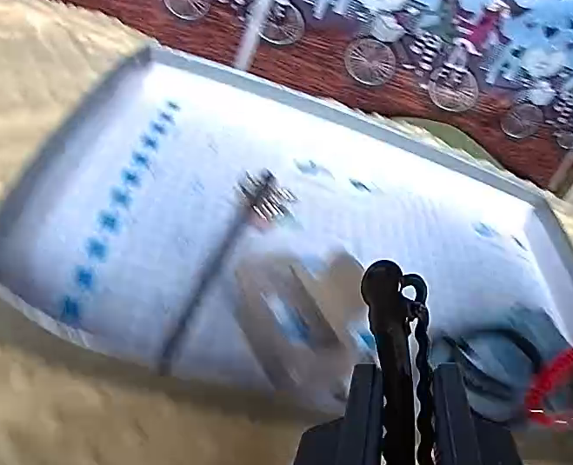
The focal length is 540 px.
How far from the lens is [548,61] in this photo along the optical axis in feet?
3.098

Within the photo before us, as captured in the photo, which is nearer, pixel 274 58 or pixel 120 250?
pixel 120 250

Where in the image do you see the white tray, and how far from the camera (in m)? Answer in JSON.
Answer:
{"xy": [136, 162], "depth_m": 0.311}

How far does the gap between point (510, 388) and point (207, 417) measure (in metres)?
0.150

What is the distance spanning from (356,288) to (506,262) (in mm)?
198

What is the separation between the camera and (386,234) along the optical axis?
1.141ft

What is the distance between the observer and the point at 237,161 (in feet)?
1.157

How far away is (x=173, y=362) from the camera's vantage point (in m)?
0.222

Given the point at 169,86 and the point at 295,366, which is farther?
the point at 169,86

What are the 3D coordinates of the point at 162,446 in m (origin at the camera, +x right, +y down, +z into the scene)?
(-0.050, 0.078, 0.187)

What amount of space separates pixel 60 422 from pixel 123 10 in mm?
943

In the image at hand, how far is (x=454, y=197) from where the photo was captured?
420mm

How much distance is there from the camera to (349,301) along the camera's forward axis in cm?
23.4

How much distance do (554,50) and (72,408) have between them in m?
1.049

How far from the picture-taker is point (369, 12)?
901 mm

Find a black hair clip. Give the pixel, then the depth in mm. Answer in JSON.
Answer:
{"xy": [401, 335], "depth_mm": 119}

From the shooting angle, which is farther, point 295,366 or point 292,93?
point 292,93

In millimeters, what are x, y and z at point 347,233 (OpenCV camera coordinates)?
(38, 1, 336)

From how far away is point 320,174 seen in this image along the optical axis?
37.7cm
